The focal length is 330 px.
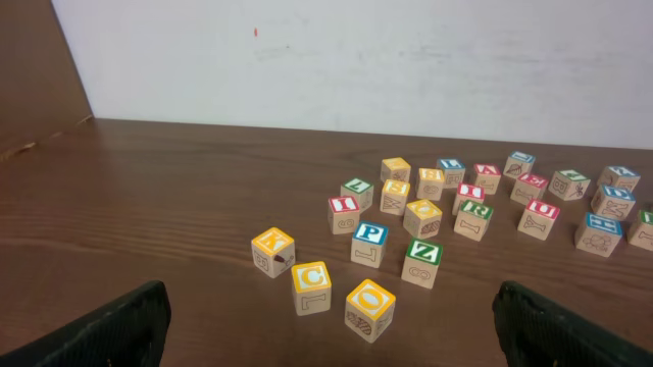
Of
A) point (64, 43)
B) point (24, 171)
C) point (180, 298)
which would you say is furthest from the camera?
point (64, 43)

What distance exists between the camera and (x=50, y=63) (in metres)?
0.565

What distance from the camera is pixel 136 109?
25.41 inches

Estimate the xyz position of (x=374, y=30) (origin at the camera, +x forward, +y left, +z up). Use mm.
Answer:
(530, -74, 247)

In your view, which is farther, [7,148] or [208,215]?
[7,148]

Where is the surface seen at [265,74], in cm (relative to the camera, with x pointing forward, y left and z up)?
(58.5, 11.2, 19.2)

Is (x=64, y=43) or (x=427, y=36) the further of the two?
(x=64, y=43)

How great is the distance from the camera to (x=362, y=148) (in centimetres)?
55.8

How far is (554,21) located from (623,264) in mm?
369

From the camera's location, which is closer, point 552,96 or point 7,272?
point 7,272

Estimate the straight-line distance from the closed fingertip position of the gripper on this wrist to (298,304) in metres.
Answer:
0.188

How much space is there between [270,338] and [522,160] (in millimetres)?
411

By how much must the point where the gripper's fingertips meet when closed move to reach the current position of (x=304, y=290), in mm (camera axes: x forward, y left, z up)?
(170, 19, -51)

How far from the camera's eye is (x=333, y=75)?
57.3 cm

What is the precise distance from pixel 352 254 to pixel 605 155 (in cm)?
51.6

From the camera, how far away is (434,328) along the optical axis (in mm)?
271

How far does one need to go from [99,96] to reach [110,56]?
0.089 metres

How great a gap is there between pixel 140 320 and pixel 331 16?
53.9 centimetres

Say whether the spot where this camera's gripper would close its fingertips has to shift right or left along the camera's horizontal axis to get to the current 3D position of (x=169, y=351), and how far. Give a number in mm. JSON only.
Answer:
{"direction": "left", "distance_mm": 120}

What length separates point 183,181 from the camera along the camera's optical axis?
0.458m

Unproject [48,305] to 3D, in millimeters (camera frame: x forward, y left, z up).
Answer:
(282, 241, -105)

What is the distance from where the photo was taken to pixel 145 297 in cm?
8.6

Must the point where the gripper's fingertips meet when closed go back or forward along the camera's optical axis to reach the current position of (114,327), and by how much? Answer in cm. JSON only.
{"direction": "back", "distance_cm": 2.1}

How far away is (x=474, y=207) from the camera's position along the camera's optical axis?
14.43 inches

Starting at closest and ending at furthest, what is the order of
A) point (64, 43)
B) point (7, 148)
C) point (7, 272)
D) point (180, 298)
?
point (180, 298) → point (7, 272) → point (7, 148) → point (64, 43)

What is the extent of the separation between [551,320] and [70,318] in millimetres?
340

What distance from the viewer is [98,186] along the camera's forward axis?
0.447 metres
